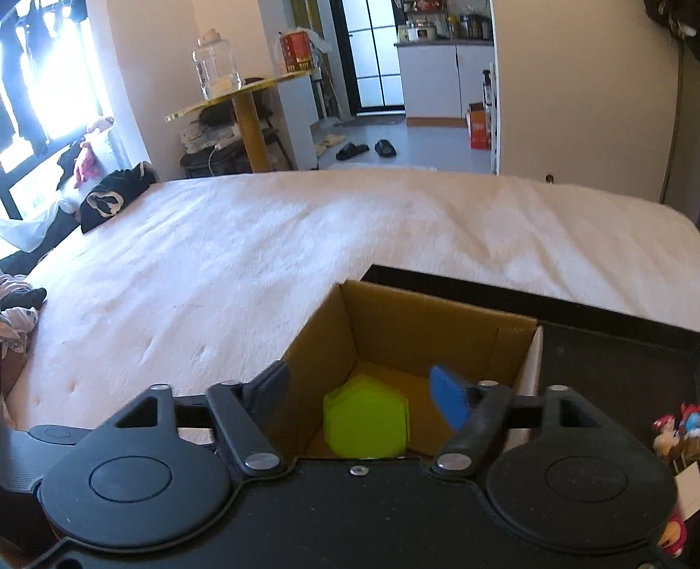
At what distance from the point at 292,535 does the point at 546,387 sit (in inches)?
11.16

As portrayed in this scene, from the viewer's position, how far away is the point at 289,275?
0.445 meters

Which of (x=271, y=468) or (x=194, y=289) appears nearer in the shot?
(x=271, y=468)

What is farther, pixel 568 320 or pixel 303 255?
pixel 303 255

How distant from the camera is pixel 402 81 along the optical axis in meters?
2.315

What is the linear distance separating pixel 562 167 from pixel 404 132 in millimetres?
1488

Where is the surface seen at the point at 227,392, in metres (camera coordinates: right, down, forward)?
(-0.038, 0.030, 0.086)

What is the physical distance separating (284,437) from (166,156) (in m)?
1.736

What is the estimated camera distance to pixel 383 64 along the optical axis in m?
2.624

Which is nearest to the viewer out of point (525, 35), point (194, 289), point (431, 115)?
point (194, 289)

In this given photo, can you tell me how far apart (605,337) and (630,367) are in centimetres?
4.5

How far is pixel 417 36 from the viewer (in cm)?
200.1

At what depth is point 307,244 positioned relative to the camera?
50.1 cm

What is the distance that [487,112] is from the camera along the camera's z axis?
5.585 feet

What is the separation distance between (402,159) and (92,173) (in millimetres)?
2225

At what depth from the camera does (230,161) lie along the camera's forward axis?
4.558ft

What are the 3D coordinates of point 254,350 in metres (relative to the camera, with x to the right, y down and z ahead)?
(-0.114, 0.068, 0.341)

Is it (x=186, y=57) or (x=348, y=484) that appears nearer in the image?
(x=348, y=484)

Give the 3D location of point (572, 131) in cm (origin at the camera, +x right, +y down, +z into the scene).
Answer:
(96.4, -70.8, 111.2)

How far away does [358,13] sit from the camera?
2.324m

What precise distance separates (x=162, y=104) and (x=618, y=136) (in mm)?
2259

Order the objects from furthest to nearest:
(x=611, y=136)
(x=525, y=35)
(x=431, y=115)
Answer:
(x=431, y=115), (x=611, y=136), (x=525, y=35)

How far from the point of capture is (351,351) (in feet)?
0.925
